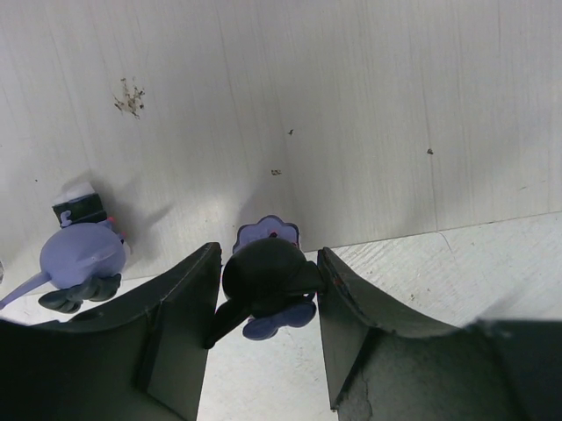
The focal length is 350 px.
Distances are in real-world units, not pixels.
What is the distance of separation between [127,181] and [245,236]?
0.07 metres

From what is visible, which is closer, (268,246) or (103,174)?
(268,246)

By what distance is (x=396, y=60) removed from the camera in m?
0.15

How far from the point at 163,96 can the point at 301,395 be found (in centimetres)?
23.7

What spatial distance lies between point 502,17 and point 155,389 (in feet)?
0.63

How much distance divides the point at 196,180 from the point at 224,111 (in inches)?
1.41

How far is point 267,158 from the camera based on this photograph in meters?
0.17

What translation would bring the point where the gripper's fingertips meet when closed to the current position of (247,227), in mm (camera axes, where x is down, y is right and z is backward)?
(-11, -10, -14)

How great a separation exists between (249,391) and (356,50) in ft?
0.82

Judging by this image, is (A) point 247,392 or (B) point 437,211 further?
(A) point 247,392

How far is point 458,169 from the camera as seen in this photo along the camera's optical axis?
164mm

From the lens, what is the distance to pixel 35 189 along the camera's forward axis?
17.5 centimetres

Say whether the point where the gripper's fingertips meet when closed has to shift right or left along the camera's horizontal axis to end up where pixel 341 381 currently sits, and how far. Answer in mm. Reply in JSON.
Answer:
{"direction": "right", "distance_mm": 21}

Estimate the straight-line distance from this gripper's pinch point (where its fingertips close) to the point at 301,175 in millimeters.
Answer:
43

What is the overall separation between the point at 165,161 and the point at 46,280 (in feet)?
0.24

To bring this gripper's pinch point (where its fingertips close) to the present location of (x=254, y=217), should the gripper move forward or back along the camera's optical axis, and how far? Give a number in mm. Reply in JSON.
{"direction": "forward", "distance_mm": 23}

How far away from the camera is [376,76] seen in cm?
15.6

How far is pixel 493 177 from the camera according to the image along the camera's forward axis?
0.16m

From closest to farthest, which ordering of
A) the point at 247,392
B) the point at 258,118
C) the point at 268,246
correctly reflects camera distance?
the point at 268,246 → the point at 258,118 → the point at 247,392

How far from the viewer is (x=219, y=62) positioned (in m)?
0.16

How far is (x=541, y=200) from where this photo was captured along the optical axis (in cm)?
16.5

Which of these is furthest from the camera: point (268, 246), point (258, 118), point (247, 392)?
point (247, 392)

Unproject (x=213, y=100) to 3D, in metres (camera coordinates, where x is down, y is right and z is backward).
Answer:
(-0.054, -0.031, -0.162)

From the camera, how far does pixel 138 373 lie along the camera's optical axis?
67mm

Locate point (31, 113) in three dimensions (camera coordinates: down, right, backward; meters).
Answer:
(-0.050, -0.122, -0.167)

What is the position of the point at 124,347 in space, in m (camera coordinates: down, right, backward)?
(0.024, -0.028, -0.061)
